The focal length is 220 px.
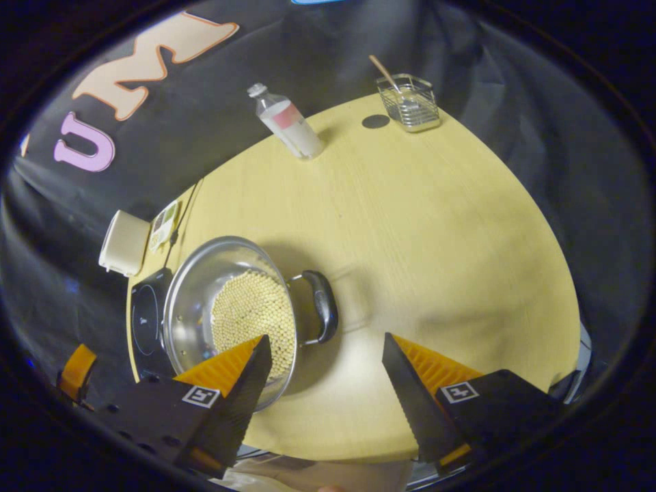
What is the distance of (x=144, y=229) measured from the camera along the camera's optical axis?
2.147ft

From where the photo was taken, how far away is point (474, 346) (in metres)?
0.169

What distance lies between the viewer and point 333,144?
0.384 m

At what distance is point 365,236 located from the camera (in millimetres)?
279

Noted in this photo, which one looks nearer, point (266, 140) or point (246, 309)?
point (246, 309)

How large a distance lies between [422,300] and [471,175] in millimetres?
204

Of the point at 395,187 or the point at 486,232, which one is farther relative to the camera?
the point at 395,187

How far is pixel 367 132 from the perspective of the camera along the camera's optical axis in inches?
14.21

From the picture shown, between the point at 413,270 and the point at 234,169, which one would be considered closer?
the point at 413,270

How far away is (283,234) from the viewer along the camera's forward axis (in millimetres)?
343

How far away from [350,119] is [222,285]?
17.93 inches

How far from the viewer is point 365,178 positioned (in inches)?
12.51

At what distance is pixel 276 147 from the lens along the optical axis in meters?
0.469

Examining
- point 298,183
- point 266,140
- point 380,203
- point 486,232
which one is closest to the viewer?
point 486,232

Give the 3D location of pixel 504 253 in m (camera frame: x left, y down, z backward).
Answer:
(-0.203, 0.008, -0.192)

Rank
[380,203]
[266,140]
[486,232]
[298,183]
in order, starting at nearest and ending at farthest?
[486,232], [380,203], [298,183], [266,140]

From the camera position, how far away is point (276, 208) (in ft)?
1.229

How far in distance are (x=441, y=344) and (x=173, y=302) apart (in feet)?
1.299

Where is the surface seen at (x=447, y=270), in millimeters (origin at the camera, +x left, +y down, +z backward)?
(-134, 31, -218)

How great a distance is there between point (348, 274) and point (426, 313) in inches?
4.26

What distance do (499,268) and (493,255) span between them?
0.019 m

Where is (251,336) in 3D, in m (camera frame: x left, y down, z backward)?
(0.115, 0.155, -0.292)

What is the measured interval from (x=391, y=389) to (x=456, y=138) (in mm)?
415
